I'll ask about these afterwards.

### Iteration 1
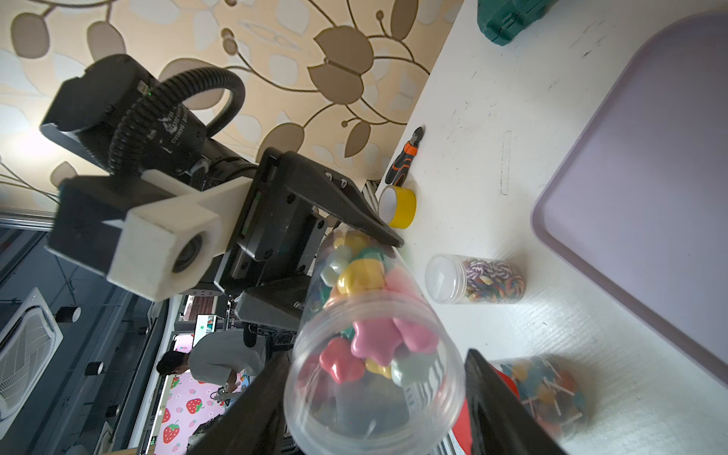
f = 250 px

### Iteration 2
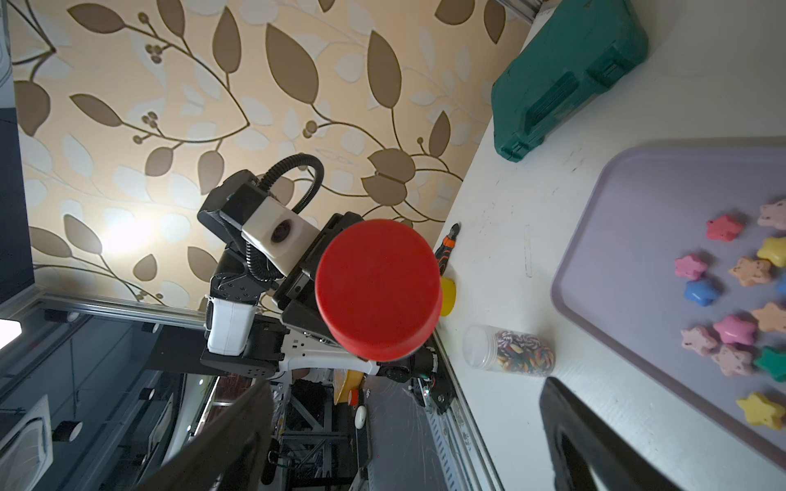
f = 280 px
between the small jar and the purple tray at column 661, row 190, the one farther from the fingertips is the purple tray.
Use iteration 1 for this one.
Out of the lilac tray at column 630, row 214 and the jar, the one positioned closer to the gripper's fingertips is the jar.
